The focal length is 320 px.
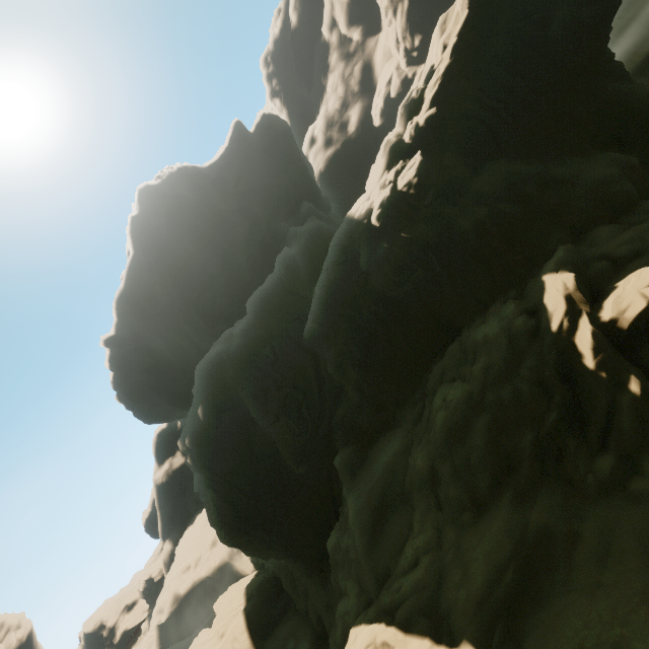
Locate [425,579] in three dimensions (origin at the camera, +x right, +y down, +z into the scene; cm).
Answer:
(405, 1025, 1304)

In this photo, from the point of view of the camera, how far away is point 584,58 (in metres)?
16.8

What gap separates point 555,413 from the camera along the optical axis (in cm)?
1178

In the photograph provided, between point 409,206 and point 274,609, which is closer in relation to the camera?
point 409,206

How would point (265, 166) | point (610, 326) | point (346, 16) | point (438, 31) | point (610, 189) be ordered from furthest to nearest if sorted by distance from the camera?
point (346, 16) > point (265, 166) > point (438, 31) > point (610, 189) > point (610, 326)

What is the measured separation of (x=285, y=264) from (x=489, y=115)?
1824 centimetres

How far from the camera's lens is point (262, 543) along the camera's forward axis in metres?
25.0

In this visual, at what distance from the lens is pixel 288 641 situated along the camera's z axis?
29.4 meters

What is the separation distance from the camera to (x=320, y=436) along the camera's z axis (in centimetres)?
2503

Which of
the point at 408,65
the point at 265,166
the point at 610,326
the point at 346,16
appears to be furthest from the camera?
the point at 346,16

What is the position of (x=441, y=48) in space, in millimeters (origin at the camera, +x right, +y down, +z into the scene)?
(6689, -15781, 18531)

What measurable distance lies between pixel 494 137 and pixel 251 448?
26.9 m

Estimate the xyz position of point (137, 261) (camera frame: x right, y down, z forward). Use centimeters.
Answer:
(-2340, -793, 4059)

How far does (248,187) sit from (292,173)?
7170 mm

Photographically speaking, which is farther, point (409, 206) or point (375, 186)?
point (375, 186)

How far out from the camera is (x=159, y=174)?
144 feet

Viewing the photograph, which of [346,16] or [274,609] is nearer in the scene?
[274,609]

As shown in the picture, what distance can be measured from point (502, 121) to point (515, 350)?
1426 centimetres

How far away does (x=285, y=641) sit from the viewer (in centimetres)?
2961

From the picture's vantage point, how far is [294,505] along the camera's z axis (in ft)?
85.4

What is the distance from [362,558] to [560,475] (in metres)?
10.6

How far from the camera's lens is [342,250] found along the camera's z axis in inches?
880

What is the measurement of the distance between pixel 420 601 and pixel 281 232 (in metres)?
36.1
